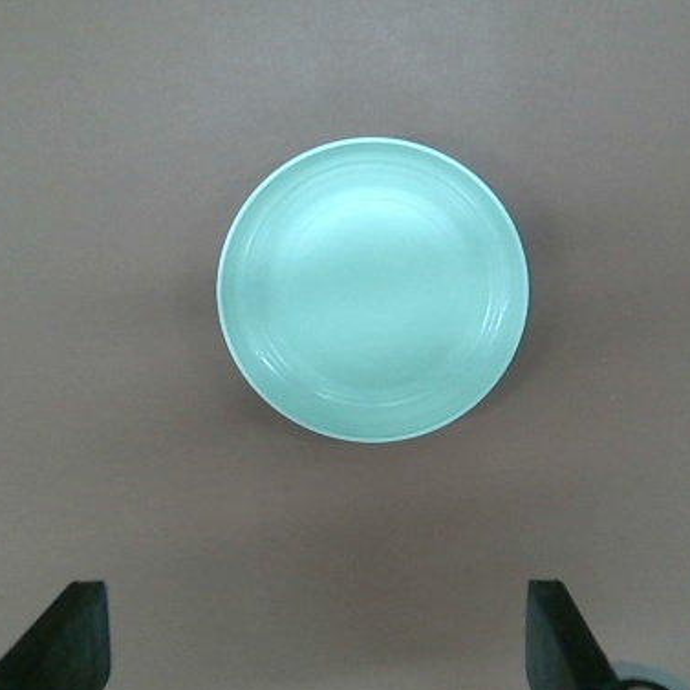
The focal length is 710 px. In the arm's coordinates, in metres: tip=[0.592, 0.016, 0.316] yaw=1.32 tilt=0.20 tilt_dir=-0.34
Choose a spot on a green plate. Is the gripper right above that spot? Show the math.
Green plate: pixel (372, 282)
Going straight down, the gripper lands at: (357, 287)
Offset right in the picture ≈ 0.009 m
Offset up in the picture ≈ 0.003 m
Picture right, in the arm's axes = (cos(yaw), sin(yaw)) = (cos(1.32), sin(1.32)) = (0.248, 0.969)
Picture up, in the arm's axes = (-sin(yaw), cos(yaw)) = (-0.969, 0.248)
Move = offset right × picture right + offset up × picture up = 0.009 × (0.248, 0.969) + 0.003 × (-0.969, 0.248) = (-0.001, 0.009) m
New position = tip + move = (0.592, 0.016) + (-0.001, 0.009) = (0.591, 0.025) m
Distance to move = √((-0.001)² + 0.009²) = 0.009 m
Lined up (within 0.02 m)? 0.009 < 0.02, so yes
